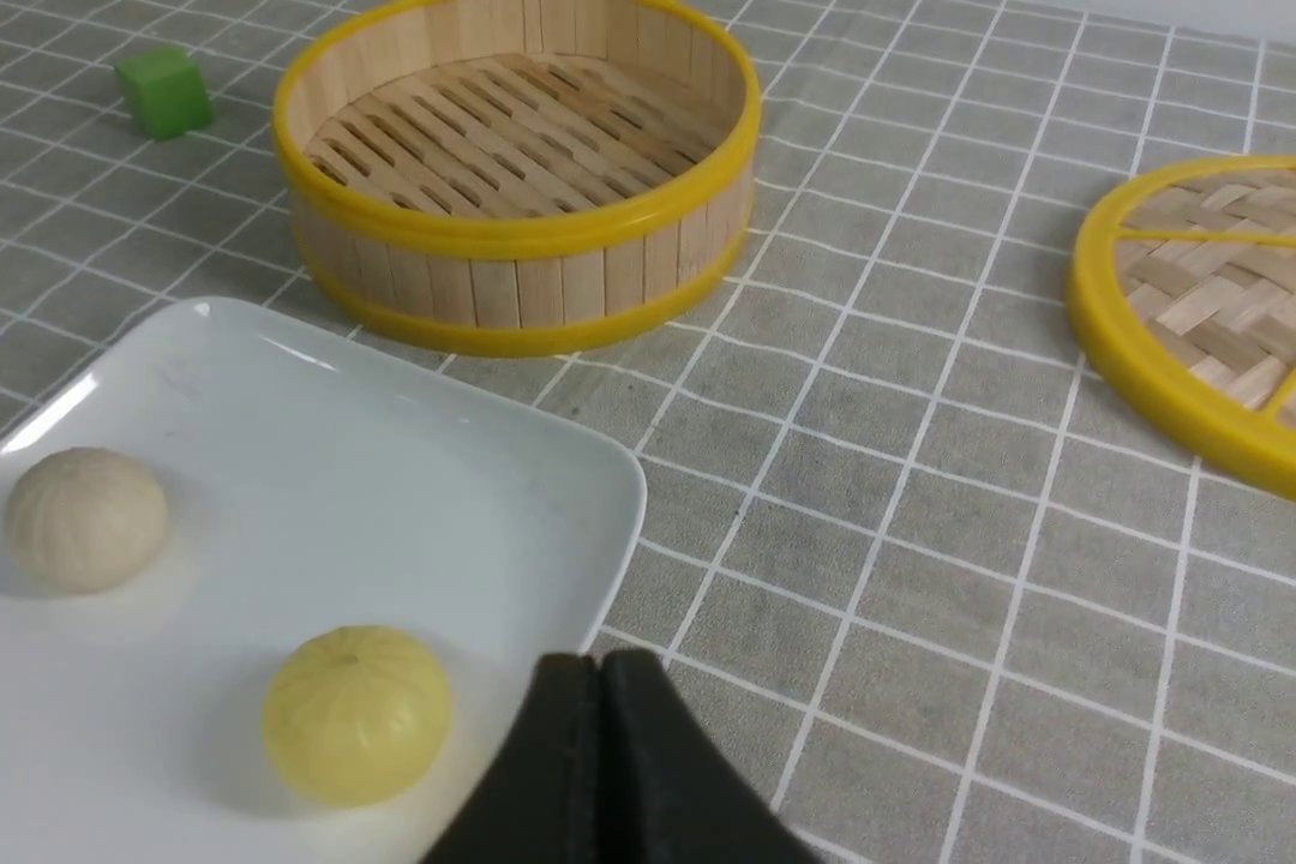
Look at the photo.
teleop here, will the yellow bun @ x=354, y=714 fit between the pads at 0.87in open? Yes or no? no
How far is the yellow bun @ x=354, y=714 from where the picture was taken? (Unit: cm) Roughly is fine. Approximately 30cm.
